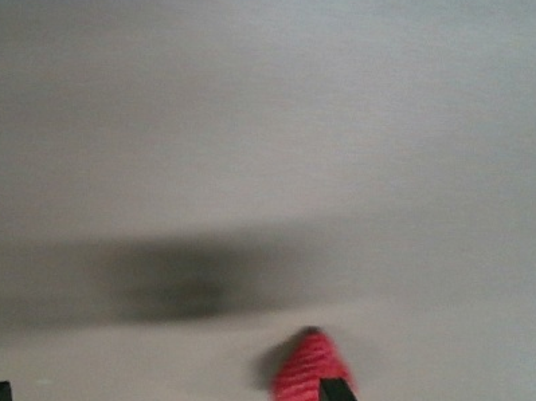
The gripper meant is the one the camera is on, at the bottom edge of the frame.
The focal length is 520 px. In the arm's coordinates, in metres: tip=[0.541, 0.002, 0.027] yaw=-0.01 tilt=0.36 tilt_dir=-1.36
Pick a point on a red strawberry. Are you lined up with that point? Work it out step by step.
Red strawberry: at (315, 358)
Going straight down, the gripper lands at: (163, 319)
Gap right in the image ≈ 0.057 m
Gap up in the image ≈ -0.016 m
Image right, in the arm's axes = (cos(yaw), sin(yaw)) = (cos(-0.01), sin(-0.01)) = (1.000, -0.010)
Image up, in the arm's axes = (-sin(yaw), cos(yaw)) = (0.010, 1.000)
Move = gap right × image right + gap up × image up = 0.057 × (1.000, -0.010) + (-0.016) × (0.010, 1.000) = (0.057, -0.017) m
Target = tip + move = (0.541, 0.002) + (0.057, -0.017) = (0.598, -0.015) m
Distance to move = √(0.057² + (-0.017)²) = 0.059 m
Lined up (within 0.02 m)? 0.059 ≥ 0.02, so no
